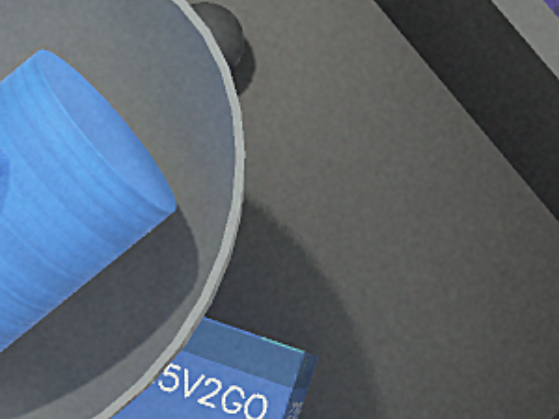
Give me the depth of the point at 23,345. 47.3 cm
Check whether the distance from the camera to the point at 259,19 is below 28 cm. no
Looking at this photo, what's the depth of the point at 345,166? 57.5 cm
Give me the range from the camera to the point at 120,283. 46.8 cm
